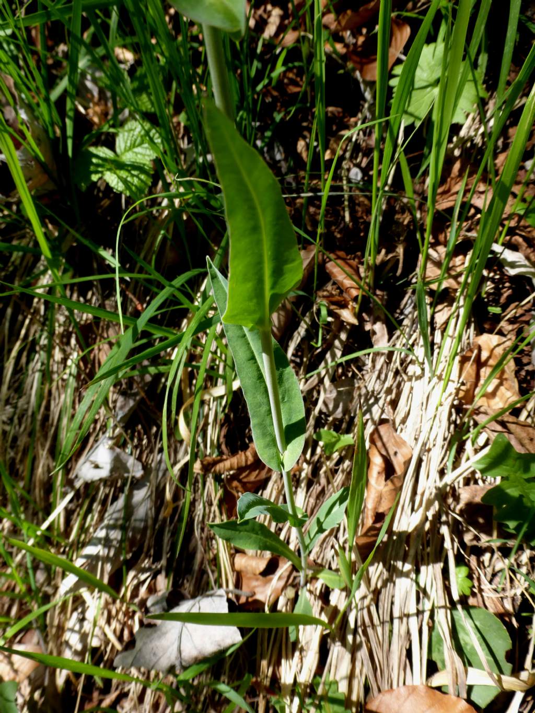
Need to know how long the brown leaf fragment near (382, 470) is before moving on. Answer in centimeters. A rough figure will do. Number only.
6
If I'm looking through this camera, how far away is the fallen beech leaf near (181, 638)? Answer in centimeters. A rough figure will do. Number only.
30
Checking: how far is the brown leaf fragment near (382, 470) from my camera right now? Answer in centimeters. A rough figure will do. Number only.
30
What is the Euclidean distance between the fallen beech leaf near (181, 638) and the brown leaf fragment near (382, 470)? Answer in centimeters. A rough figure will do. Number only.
13
